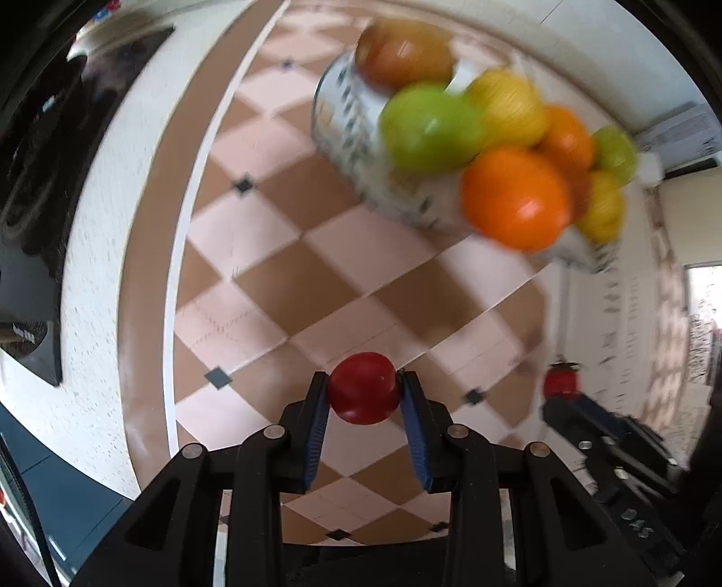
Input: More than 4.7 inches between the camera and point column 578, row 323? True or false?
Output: true
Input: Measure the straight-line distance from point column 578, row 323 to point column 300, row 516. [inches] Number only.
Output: 10.6
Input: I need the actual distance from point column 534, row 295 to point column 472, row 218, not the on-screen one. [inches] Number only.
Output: 4.2
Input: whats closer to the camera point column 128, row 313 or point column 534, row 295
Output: point column 128, row 313
